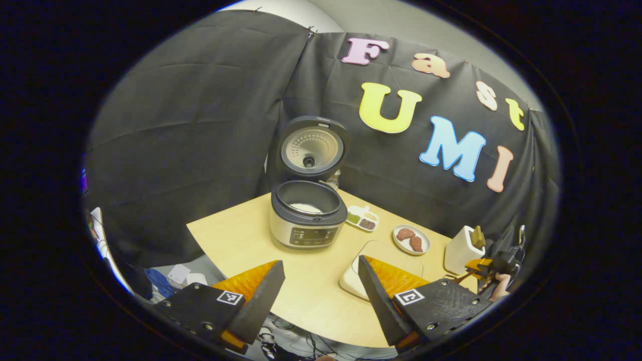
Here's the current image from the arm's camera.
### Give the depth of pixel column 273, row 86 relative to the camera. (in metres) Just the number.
0.85

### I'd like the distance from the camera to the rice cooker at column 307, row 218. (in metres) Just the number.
0.44

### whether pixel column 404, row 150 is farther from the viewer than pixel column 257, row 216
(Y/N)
Y.

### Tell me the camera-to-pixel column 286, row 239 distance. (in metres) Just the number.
0.46

